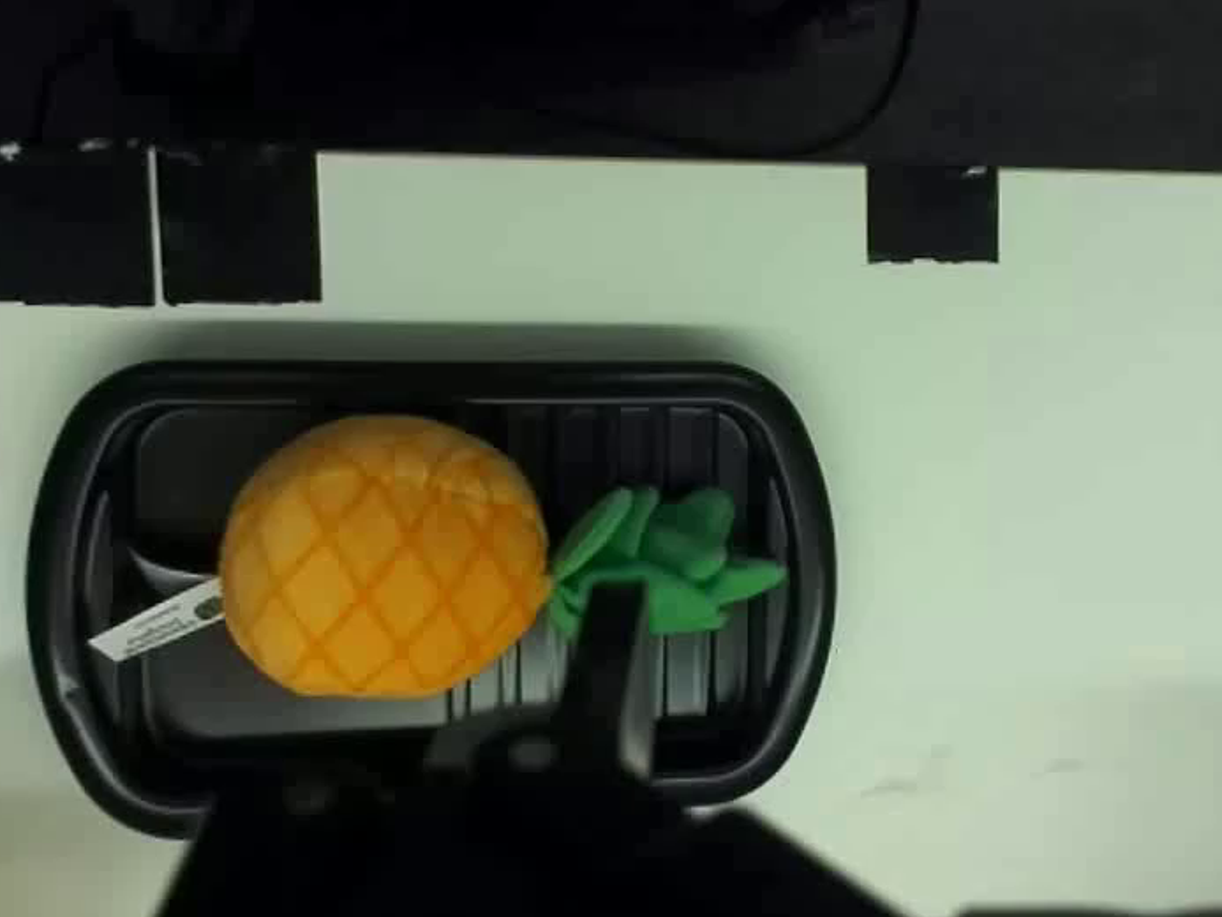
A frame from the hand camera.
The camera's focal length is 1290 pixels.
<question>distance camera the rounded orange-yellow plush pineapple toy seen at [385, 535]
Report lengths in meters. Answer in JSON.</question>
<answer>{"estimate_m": 0.36}</answer>
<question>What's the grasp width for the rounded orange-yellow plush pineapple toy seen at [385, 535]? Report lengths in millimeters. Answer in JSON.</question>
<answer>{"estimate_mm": 91}</answer>
